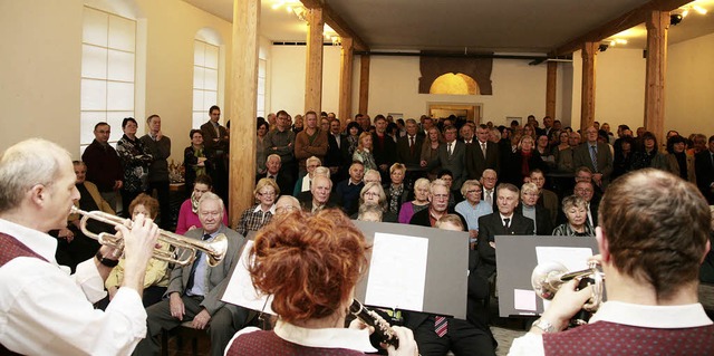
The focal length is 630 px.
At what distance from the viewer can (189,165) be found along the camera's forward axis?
8250 mm

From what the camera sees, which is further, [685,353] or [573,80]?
[573,80]

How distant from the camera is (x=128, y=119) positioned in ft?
23.8

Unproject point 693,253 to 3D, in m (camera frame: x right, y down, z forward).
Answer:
(0.66, 0.15, 1.25)

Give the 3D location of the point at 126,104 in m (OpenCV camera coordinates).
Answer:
(-3.21, -1.03, 8.84)

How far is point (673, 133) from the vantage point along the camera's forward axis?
12.1 meters

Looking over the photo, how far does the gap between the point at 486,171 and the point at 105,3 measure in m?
5.22

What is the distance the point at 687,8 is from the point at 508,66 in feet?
23.0

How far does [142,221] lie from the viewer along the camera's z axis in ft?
6.56

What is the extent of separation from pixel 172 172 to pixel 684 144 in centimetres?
728

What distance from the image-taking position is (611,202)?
129 cm

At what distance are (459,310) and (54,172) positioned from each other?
1931mm

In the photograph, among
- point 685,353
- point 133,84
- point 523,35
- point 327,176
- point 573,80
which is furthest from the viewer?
point 573,80

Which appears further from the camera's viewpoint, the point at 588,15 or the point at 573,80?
the point at 573,80

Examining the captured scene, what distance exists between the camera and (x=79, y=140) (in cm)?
731

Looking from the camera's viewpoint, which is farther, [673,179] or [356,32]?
[356,32]

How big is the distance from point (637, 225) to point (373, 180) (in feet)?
16.4

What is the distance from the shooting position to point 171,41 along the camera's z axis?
952 centimetres

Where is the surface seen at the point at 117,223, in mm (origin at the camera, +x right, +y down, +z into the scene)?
(-781, 149, 2072)

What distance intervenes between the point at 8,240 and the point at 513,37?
1271cm

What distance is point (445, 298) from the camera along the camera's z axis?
10.1 ft

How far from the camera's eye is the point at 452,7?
396 inches

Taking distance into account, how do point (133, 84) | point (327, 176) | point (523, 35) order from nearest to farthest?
point (327, 176), point (133, 84), point (523, 35)
